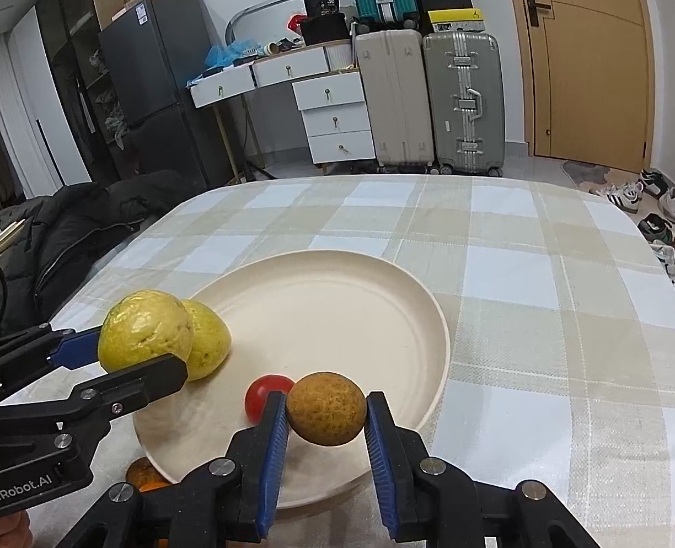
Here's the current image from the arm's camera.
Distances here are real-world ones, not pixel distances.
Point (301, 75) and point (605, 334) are 180.5 centimetres apart.
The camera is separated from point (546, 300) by 23.4 centimetres.
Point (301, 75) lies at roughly 157.3 centimetres from the camera.
